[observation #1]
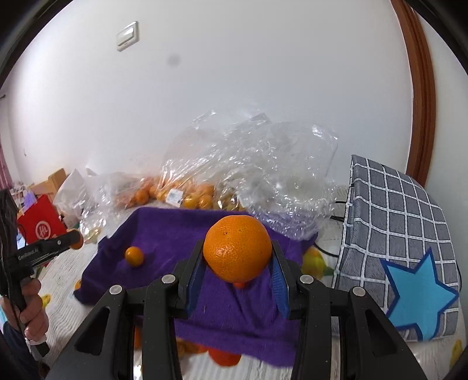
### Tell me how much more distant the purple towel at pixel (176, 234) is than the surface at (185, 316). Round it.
26 centimetres

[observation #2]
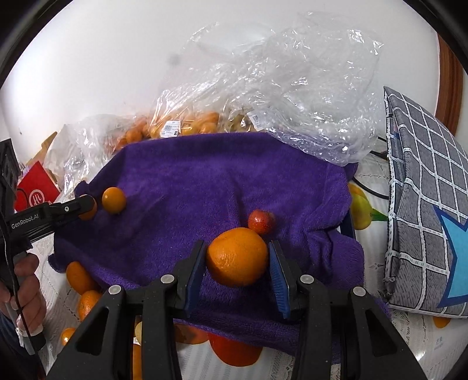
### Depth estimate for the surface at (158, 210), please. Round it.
19 centimetres

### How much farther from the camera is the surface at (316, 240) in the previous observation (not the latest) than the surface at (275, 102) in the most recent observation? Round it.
6 centimetres

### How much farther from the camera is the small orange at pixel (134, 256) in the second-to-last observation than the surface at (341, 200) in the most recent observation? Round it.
13 centimetres

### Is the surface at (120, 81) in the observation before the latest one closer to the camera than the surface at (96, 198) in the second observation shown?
no

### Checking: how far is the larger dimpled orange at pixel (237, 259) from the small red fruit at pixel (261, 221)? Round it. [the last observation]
5 centimetres

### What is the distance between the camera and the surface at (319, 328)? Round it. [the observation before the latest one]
5 centimetres

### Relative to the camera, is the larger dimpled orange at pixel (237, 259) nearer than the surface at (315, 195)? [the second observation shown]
yes

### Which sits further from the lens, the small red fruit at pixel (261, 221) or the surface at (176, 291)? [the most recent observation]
the small red fruit at pixel (261, 221)

